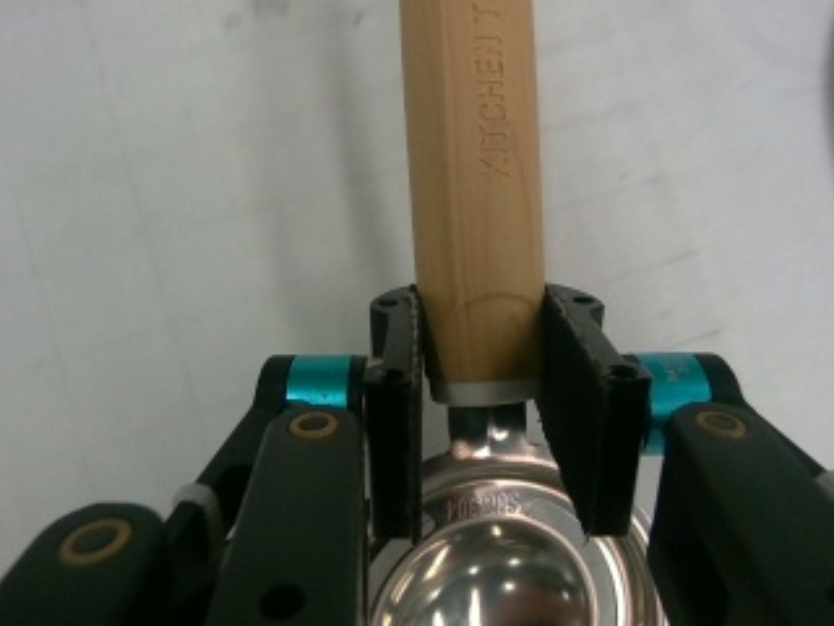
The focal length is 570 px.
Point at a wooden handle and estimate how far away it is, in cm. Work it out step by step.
Location: (470, 69)
Edge pixels: (414, 204), (539, 197)
Apparent size = √((539 - 414)² + (204 - 197)²) = 125 px
Actual size ≈ 1.9 cm
Distance = focal length · actual size / apparent size = 570 · 1.9 / 125 = 8.7 cm
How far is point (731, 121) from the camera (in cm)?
14.2
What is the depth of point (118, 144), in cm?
12.4
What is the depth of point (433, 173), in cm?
8.5
